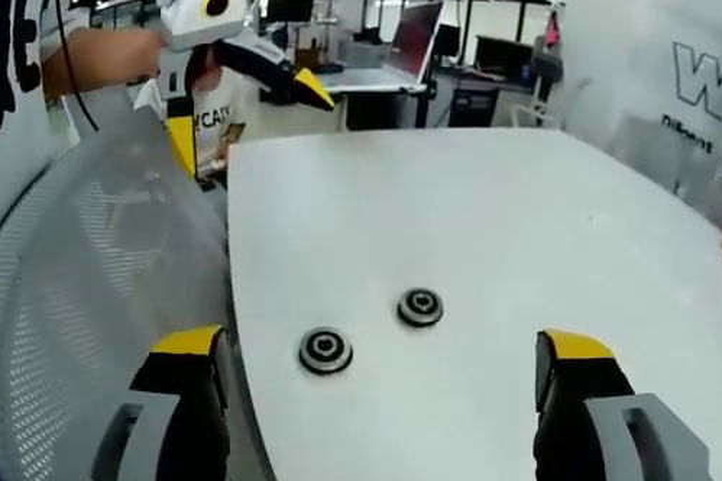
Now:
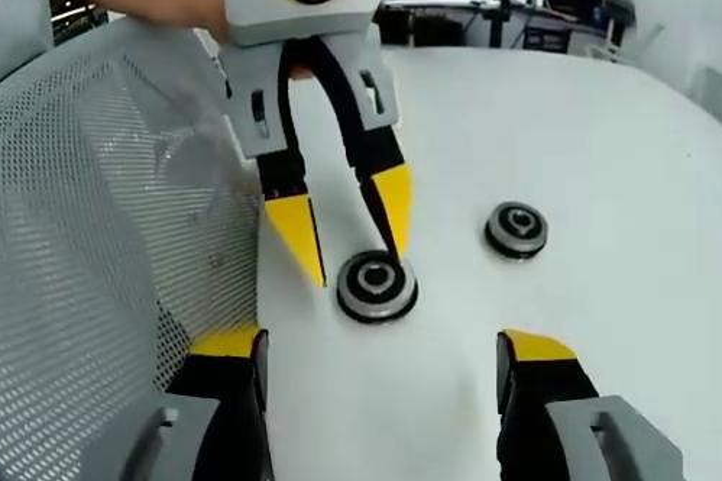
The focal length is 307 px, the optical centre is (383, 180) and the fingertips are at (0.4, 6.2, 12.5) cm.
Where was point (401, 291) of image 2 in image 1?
[342, 353]
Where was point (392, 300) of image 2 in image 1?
[336, 359]
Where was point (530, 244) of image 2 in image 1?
[430, 317]
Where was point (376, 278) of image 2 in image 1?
[325, 346]
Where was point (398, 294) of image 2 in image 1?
[340, 355]
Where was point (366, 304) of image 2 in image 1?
[320, 362]
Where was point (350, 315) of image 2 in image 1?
[309, 369]
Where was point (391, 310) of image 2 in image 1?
[337, 365]
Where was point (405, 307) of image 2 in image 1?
[346, 363]
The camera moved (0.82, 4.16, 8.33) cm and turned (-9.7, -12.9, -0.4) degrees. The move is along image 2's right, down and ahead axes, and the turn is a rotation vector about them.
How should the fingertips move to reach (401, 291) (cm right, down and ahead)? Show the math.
Match in image 1: (342, 353)
Lens distortion: too large to triangulate
Depth ~ 15.0 cm
Right of the camera ~ 0.9 cm
Down from the camera ~ 5.7 cm
From the fingertips = (right, down, depth) - fingertips = (0.9, 5.7, 15.0) - (0.4, 6.2, 12.5) = (0.5, -0.5, 2.5) cm
If I closed now, would that point be between the fingertips? no
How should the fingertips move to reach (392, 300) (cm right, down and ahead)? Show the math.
Match in image 1: (336, 359)
Lens distortion: too large to triangulate
Depth ~ 14.6 cm
Right of the camera ~ 0.4 cm
Down from the camera ~ 6.1 cm
From the fingertips = (right, down, depth) - fingertips = (0.4, 6.1, 14.6) - (0.4, 6.2, 12.5) = (0.0, -0.1, 2.1) cm
If I closed now, would that point be between the fingertips? no
